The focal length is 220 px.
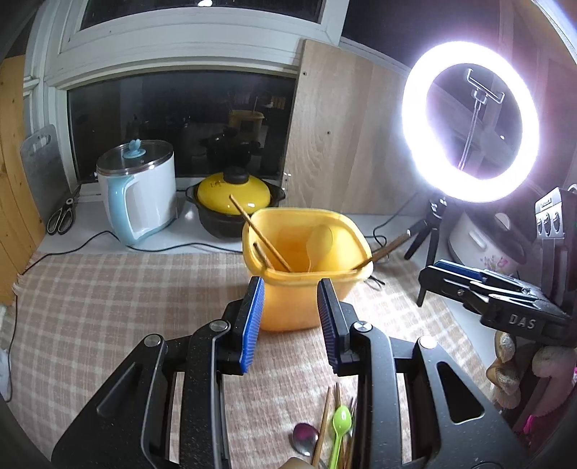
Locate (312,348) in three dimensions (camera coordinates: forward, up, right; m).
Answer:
(0.276, -0.167, 0.033)

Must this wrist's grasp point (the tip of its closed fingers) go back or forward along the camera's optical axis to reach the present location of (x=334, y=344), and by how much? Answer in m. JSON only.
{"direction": "back", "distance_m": 0.058}

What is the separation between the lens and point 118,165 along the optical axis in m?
0.29

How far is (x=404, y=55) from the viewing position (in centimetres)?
42.5

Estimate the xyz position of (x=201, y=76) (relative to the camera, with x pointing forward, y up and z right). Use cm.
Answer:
(38.8, 34.2, -19.9)

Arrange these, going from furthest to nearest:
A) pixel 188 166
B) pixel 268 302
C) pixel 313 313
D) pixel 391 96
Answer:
pixel 188 166, pixel 391 96, pixel 313 313, pixel 268 302

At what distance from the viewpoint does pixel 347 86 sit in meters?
0.40

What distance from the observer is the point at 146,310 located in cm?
26.1

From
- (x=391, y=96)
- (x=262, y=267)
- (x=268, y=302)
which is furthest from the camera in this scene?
(x=391, y=96)

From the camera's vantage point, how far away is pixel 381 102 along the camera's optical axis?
0.44 meters

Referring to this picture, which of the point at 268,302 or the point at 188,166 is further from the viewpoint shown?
the point at 188,166

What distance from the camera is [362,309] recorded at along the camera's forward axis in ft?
1.13

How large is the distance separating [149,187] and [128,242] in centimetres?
10.6

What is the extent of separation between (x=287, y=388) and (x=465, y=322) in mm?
400

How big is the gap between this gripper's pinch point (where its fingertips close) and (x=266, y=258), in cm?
8.2

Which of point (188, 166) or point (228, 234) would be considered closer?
point (228, 234)

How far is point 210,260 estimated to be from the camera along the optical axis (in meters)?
0.37

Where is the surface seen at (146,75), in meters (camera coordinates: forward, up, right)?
(0.339, 0.349, -0.326)

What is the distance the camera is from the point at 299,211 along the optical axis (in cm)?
28.7

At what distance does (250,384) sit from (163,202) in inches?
13.46

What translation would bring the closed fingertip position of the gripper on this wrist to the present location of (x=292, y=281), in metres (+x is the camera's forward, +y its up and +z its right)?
(0.069, -0.014, 0.003)

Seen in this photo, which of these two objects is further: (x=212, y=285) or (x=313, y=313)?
(x=212, y=285)

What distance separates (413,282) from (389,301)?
98 millimetres

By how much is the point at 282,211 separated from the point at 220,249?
173 millimetres

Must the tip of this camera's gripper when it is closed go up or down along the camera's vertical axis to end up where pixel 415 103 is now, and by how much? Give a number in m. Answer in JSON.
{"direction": "up", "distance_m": 0.211}

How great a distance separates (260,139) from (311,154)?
0.15 metres

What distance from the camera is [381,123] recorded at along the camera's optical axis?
0.47 m
